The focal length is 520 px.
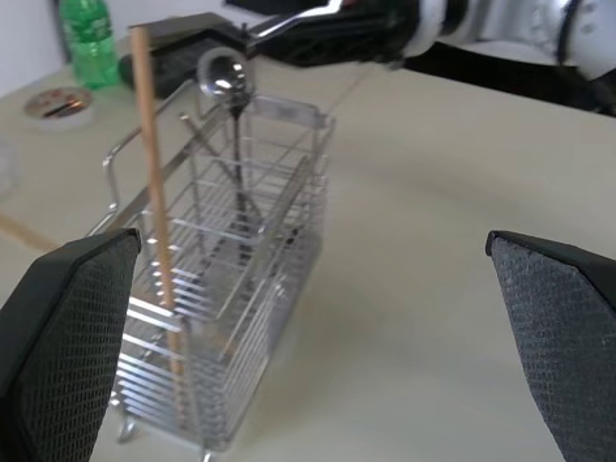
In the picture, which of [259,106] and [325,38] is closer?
[325,38]

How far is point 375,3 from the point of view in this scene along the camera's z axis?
0.283 meters

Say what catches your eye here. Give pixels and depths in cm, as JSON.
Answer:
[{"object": "metal spoon", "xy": [223, 77], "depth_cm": 35.9}]

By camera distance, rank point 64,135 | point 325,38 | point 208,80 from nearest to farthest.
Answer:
point 325,38, point 208,80, point 64,135

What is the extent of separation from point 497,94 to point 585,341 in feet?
2.282

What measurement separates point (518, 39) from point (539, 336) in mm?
288

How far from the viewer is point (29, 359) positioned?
0.193 ft

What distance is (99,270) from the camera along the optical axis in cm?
8.0

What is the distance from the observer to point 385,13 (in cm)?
28.4

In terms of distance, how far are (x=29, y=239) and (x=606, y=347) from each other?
221 mm

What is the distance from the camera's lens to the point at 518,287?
0.096 metres

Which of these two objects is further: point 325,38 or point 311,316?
point 311,316

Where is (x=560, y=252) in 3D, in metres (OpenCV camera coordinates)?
(0.040, 0.003, 0.085)

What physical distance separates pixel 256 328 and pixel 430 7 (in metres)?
0.216

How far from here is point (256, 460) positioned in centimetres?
32.2

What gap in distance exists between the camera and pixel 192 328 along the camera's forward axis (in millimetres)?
232

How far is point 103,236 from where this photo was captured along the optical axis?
9.0 cm

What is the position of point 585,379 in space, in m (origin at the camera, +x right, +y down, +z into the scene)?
(0.040, 0.021, 0.078)
